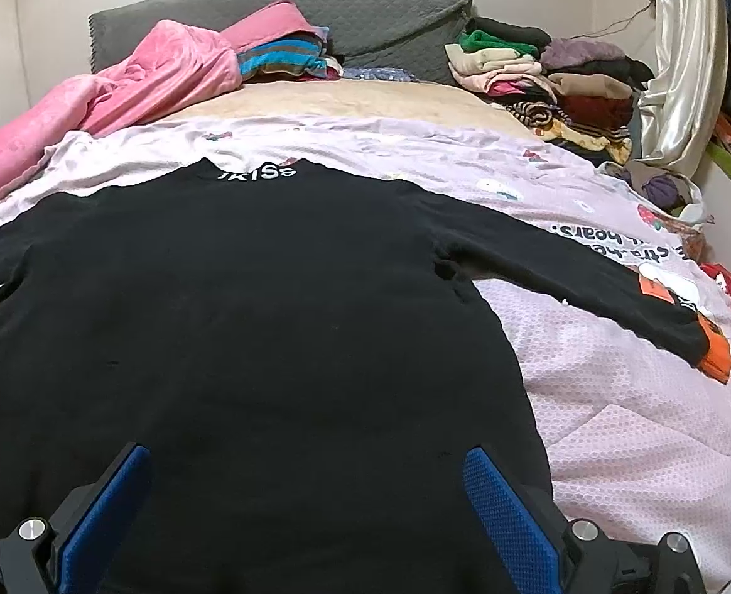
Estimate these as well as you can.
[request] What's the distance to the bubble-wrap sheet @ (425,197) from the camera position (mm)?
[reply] Bubble-wrap sheet not visible
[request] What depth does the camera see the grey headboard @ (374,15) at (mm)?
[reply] 1662mm
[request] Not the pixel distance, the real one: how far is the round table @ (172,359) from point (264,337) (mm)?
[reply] No round table in view
